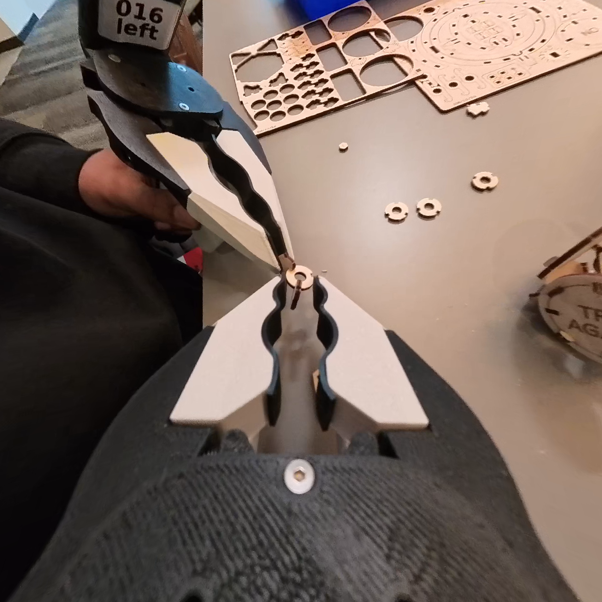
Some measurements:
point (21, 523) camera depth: 4.2 inches
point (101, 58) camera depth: 5.6 inches
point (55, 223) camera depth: 6.9 inches
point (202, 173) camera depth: 5.7 inches
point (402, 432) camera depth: 2.4 inches
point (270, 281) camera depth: 4.9 inches
